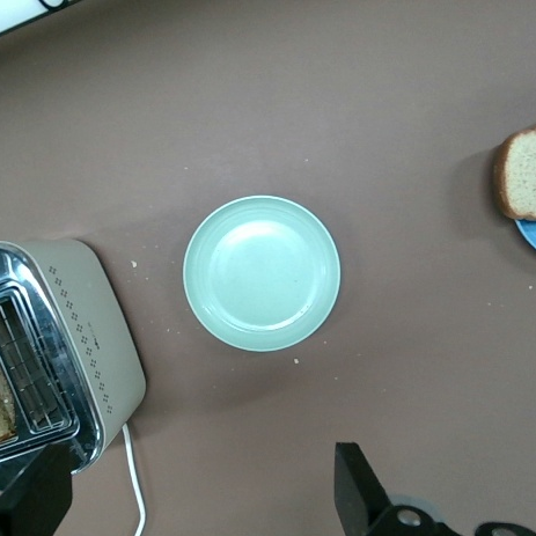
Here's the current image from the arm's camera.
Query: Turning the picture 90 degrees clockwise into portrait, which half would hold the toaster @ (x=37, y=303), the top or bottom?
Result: Top
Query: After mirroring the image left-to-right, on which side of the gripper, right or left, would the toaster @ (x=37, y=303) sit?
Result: Right
